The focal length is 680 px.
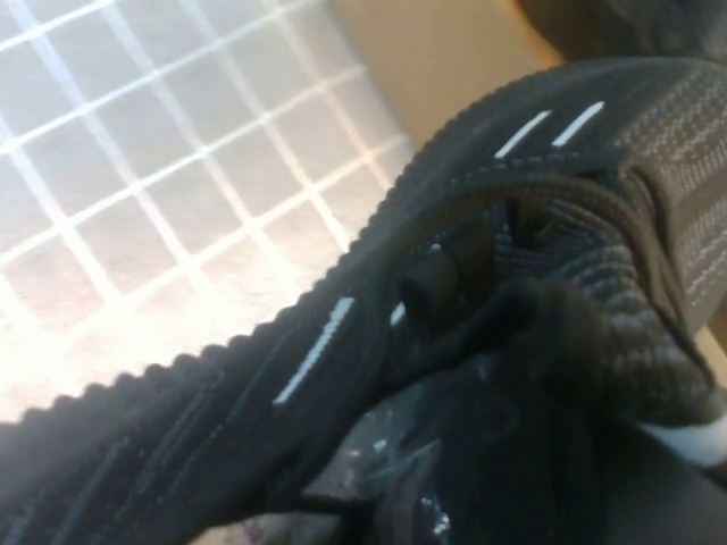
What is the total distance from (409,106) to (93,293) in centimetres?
19.9

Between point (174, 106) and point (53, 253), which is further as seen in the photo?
point (174, 106)

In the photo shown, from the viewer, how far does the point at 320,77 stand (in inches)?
15.75

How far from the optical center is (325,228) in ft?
1.255

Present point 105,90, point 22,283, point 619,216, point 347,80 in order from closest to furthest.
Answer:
1. point 619,216
2. point 22,283
3. point 105,90
4. point 347,80

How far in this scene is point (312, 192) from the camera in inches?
15.16

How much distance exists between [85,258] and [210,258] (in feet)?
0.200

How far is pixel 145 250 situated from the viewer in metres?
0.354

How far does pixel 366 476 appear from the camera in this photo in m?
0.076

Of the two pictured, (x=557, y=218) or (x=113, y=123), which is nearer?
(x=557, y=218)

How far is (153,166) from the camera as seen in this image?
0.364m

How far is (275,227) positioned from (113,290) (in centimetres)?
9.0

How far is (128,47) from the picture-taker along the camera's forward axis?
0.373m

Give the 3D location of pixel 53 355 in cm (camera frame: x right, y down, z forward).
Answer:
(-14.5, 3.6, 33.2)

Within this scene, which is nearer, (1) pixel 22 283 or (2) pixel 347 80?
(1) pixel 22 283

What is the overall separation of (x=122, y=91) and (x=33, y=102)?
4.4 centimetres

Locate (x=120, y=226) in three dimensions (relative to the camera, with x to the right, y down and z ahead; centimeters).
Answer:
(-12.0, -2.8, 35.3)

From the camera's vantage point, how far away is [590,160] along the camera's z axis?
12.9 cm

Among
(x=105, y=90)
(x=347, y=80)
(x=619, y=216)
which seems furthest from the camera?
(x=347, y=80)

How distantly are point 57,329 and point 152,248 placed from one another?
6.1 centimetres

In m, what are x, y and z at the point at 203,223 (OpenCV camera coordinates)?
(-0.080, -0.031, 0.365)

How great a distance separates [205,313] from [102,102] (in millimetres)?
124

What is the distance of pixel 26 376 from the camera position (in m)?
0.327
